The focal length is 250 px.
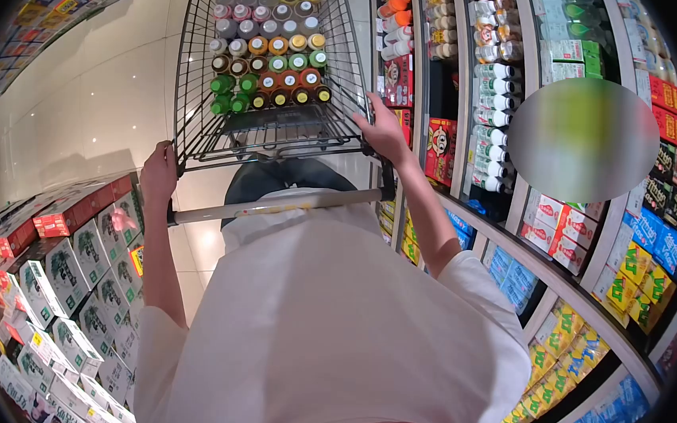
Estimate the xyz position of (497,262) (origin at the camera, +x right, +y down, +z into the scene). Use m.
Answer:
(0.468, 0.149, 0.600)

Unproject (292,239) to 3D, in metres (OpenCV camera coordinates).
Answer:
(-0.067, 0.042, 0.355)

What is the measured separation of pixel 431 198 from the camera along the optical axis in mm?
448

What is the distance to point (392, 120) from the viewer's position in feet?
1.595

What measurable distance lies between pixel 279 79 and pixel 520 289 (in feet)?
3.075

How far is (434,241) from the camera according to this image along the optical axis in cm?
43.7

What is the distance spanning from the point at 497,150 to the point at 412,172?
0.366 m

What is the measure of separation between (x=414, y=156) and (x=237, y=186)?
18.41 inches

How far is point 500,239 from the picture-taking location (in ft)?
1.644

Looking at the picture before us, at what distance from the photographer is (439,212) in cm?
44.3

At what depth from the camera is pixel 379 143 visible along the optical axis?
1.583 feet

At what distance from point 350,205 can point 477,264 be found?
0.967 ft

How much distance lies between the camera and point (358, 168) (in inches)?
69.02

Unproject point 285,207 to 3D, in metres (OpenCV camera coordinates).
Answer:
(-0.106, -0.009, 0.485)

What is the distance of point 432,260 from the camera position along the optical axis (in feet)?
1.447

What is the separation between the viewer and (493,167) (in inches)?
24.43

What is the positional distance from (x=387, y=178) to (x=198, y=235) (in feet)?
4.244
